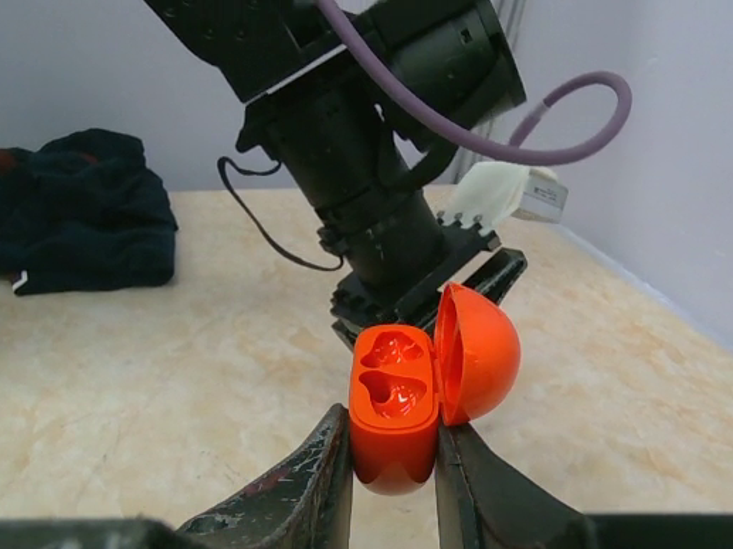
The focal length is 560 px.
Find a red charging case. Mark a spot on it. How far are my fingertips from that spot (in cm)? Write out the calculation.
Where the fingertips would meet: at (401, 417), depth: about 14.9 cm
Red charging case: at (394, 402), depth: about 12.8 cm
Forward = object depth - fingertip depth = 12.8 - 14.9 = -2.1 cm
Right of the fingertips: about -0.1 cm
Down from the fingertips: about -0.6 cm
Distance = sqrt(forward^2 + right^2 + down^2) = sqrt((-2.1)^2 + (-0.1)^2 + (-0.6)^2) = 2.2 cm
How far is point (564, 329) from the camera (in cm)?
60.4
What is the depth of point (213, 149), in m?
0.733
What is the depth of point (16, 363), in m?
0.400
